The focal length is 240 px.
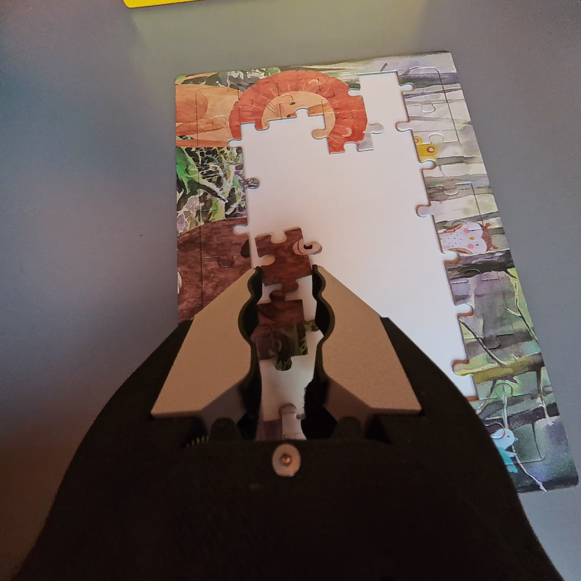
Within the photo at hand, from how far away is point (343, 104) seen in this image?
0.18m

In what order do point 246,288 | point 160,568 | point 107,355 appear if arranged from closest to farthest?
point 160,568, point 246,288, point 107,355

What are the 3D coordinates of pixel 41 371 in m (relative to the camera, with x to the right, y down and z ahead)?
(-0.150, 0.049, 0.147)

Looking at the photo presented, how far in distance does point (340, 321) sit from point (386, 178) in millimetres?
130

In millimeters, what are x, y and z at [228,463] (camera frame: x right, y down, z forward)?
(-13, 35, 50)

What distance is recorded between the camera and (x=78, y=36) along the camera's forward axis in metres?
0.20

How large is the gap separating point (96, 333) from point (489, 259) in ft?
0.83

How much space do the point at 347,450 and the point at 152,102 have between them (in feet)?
0.83

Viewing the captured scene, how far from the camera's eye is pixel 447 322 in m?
0.15

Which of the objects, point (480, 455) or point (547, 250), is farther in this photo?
point (547, 250)

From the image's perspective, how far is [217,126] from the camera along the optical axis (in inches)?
7.14

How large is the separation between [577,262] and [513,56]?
0.17m

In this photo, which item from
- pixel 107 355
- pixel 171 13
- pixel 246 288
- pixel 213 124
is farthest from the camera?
pixel 171 13

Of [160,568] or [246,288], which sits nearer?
[160,568]

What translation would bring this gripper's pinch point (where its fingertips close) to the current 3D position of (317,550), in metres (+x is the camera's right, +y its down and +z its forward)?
(0.006, 0.055, -0.114)

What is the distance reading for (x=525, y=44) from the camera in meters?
0.19

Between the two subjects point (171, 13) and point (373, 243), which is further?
point (171, 13)

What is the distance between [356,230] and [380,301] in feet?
0.16

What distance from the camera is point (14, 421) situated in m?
0.14

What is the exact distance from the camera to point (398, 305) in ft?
0.50

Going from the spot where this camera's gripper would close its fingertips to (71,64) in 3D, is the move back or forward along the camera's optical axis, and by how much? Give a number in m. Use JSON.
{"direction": "forward", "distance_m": 0.041}

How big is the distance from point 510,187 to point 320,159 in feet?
0.43

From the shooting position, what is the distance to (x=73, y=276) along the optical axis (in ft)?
0.52

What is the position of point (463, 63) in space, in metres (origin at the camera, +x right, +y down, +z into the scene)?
(0.135, -0.177, 0.190)

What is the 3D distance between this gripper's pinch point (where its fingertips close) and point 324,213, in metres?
0.05

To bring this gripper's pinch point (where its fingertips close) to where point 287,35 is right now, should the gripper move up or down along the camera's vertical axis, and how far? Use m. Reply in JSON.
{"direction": "up", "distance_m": 0.194}

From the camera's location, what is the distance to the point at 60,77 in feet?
0.63
